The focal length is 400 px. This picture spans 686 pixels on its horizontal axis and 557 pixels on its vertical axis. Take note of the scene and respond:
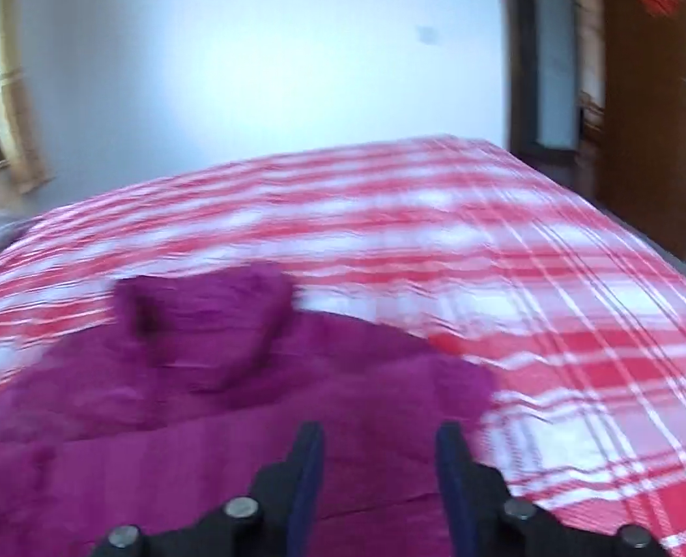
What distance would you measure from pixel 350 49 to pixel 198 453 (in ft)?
6.59

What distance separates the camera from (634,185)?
190.7cm

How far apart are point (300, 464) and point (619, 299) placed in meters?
0.38

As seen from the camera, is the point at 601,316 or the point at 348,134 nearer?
the point at 601,316

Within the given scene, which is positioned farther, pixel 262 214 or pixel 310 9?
pixel 310 9

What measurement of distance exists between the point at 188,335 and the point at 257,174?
2.191 ft

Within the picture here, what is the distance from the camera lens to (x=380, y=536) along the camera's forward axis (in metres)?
0.15

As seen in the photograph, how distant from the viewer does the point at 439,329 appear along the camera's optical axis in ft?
1.10

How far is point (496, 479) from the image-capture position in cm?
8.5

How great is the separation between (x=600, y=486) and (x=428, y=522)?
0.369 feet

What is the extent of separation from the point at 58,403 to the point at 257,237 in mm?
366

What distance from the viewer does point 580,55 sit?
282.8cm

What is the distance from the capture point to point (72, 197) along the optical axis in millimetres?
1870

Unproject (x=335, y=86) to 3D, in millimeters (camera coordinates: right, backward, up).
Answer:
(-49, -1868, 962)

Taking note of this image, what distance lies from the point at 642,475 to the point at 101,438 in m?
0.36

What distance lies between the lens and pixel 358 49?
5.880 ft

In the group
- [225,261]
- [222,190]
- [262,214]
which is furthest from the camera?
[222,190]

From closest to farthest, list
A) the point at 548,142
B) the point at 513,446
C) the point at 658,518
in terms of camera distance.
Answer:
the point at 658,518, the point at 513,446, the point at 548,142

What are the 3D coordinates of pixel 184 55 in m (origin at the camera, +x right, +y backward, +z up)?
(-0.803, -1.701, 1.139)

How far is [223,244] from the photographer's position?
57.5cm

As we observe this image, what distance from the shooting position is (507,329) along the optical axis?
0.32m

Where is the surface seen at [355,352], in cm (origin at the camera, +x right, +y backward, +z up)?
(0.9, -29.5, -5.4)

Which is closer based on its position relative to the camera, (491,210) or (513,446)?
(513,446)
